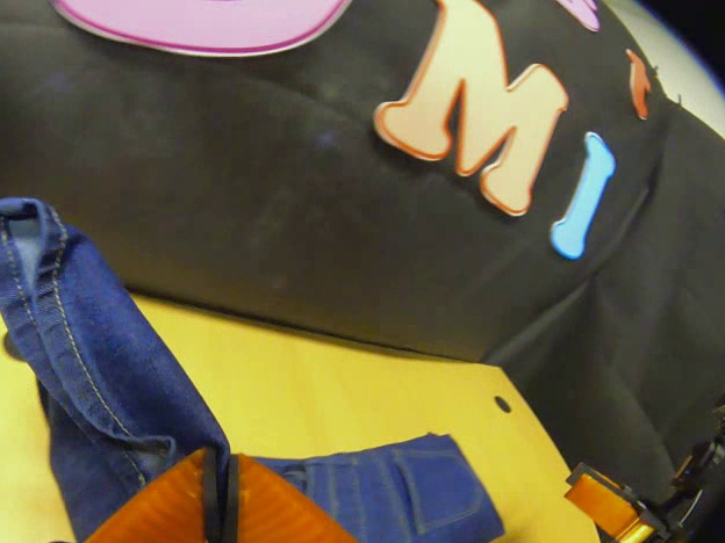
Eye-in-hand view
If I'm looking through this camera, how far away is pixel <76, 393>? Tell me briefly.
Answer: Along the camera's viewing axis, pixel <76, 393> is 11cm out.
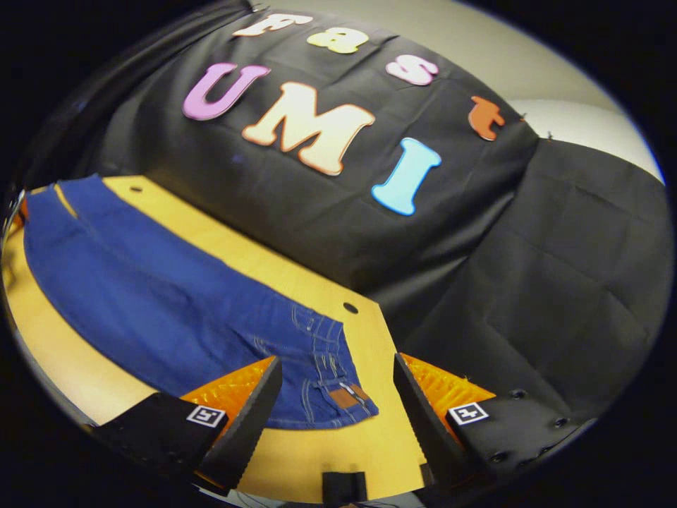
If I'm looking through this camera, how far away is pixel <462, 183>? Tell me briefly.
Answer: Along the camera's viewing axis, pixel <462, 183> is 72cm out.
